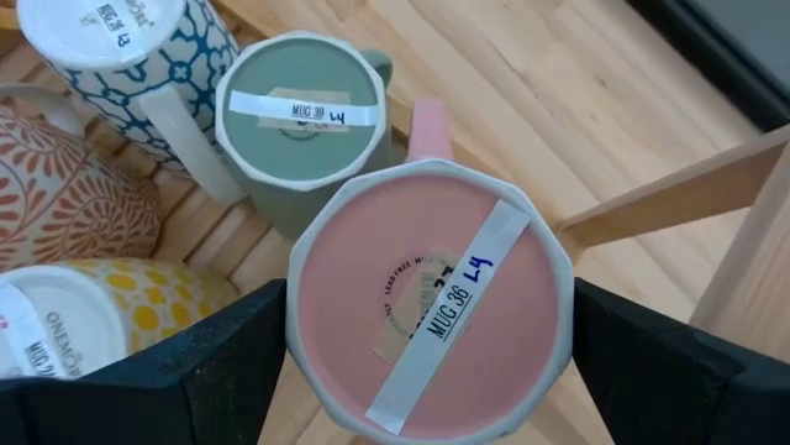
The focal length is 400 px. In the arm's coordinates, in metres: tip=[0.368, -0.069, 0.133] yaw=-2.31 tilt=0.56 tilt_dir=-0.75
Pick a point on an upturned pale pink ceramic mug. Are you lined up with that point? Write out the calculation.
Upturned pale pink ceramic mug: at (431, 308)
Spot straight below the gripper: (431, 294)
Offset right in the image ≈ -0.001 m
Offset up in the image ≈ -0.003 m
Image right, in the arm's axes = (cos(yaw), sin(yaw)) = (cos(-2.31), sin(-2.31)) = (-0.674, -0.739)
Image up, in the arm's axes = (-sin(yaw), cos(yaw)) = (0.739, -0.674)
Move = offset right × image right + offset up × image up = -0.001 × (-0.674, -0.739) + (-0.003) × (0.739, -0.674) = (-0.002, 0.003) m
New position = tip + move = (0.368, -0.069) + (-0.002, 0.003) = (0.366, -0.066) m
Distance to move = √((-0.002)² + 0.003²) = 0.004 m
Lined up (within 0.02 m)? 0.004 < 0.02, so yes
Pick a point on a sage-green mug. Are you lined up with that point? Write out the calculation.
Sage-green mug: at (303, 118)
Spot straight below the gripper: (431, 294)
Offset right in the image ≈ -0.046 m
Offset up in the image ≈ 0.069 m
Image right, in the arm's axes = (cos(yaw), sin(yaw)) = (cos(-2.31), sin(-2.31)) = (-0.674, -0.739)
Image up, in the arm's axes = (-sin(yaw), cos(yaw)) = (0.739, -0.674)
Move = offset right × image right + offset up × image up = -0.046 × (-0.674, -0.739) + 0.069 × (0.739, -0.674) = (0.082, -0.013) m
New position = tip + move = (0.368, -0.069) + (0.082, -0.013) = (0.450, -0.082) m
Distance to move = √(0.082² + (-0.013)²) = 0.083 m
Lined up (within 0.02 m)? 0.083 ≥ 0.02, so no
